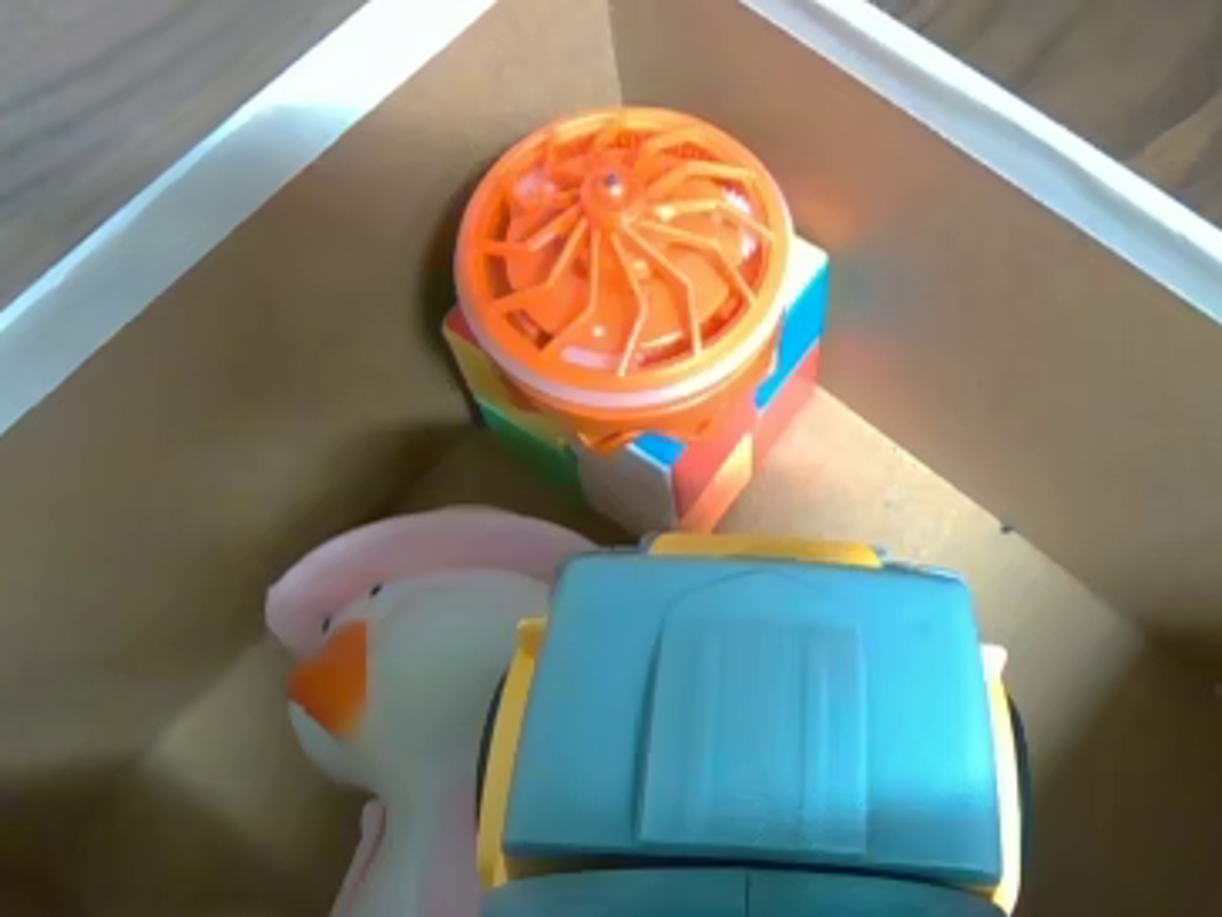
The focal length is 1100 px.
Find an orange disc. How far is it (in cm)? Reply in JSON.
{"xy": [622, 253], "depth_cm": 15.7}
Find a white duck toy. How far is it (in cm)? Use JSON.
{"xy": [397, 606], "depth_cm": 16.4}
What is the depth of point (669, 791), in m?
0.081
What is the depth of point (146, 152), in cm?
26.0
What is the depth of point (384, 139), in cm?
15.4
